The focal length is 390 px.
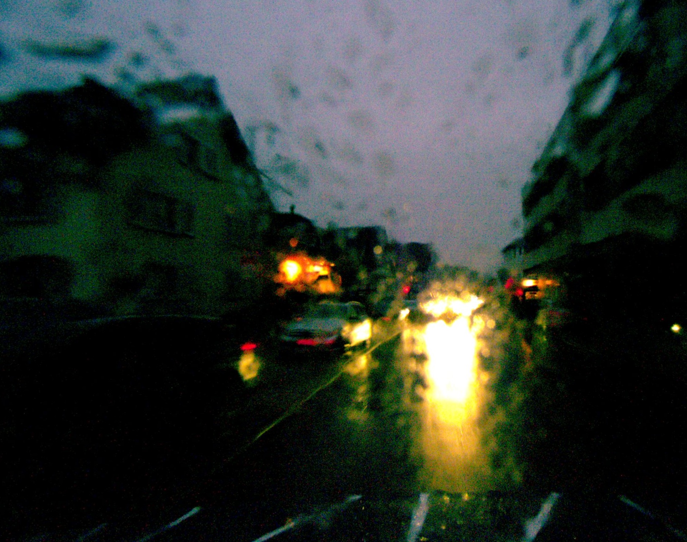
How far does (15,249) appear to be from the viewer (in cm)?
1384

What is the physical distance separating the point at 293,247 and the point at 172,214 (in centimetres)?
664

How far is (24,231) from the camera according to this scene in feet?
45.1

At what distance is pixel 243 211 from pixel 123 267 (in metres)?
6.98

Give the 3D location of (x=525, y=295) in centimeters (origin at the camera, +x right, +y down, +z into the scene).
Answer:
(2577, 333, 5063)

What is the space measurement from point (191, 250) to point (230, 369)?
12758mm

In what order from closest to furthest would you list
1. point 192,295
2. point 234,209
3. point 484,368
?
point 484,368 → point 192,295 → point 234,209

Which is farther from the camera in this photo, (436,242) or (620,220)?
(436,242)

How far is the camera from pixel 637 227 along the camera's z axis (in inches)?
392

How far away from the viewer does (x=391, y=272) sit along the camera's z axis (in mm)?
42154

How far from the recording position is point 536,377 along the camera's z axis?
7315 mm

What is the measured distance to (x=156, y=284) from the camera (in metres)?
15.5

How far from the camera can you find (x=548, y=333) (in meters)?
15.5

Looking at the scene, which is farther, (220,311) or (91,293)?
(220,311)

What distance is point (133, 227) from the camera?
13.9 metres

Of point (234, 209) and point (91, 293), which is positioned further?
point (234, 209)

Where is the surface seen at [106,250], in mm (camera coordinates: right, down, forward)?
(-6714, -536, 13152)

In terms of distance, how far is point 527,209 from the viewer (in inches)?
1284

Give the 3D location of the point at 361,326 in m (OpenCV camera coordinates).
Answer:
(0.60, 1.69, 11.79)

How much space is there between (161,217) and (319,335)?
8.57 m

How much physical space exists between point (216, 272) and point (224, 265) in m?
0.66

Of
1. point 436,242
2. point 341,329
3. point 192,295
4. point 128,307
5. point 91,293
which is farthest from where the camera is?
point 436,242

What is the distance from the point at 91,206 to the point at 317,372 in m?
8.42
